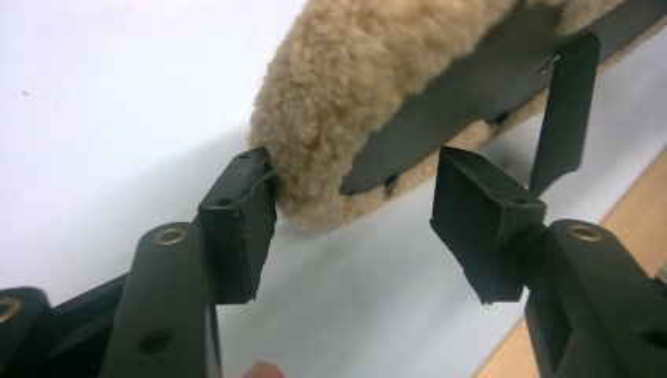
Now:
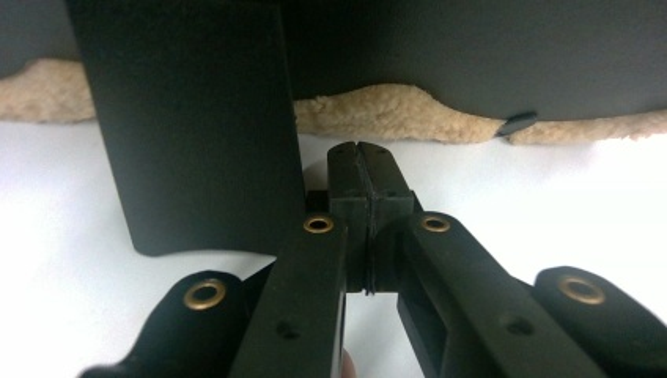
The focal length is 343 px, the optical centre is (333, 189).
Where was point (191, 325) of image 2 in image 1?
on the gripper
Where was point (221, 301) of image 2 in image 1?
on the gripper
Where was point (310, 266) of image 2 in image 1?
on the gripper
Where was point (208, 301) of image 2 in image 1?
on the gripper
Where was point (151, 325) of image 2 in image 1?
on the gripper
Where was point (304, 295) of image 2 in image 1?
on the gripper
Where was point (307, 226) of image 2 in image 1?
on the gripper
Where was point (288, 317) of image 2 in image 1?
on the gripper
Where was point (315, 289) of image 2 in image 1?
on the gripper
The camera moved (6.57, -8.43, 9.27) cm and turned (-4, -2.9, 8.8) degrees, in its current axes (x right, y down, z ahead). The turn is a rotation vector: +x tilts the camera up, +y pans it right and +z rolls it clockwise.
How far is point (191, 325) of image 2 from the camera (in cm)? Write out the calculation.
In image 1: it moves with the camera, so can't triangulate
Estimated depth ≈ 5.7 cm
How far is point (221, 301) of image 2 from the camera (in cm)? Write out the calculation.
In image 1: it moves with the camera, so can't triangulate
Estimated depth ≈ 6.2 cm
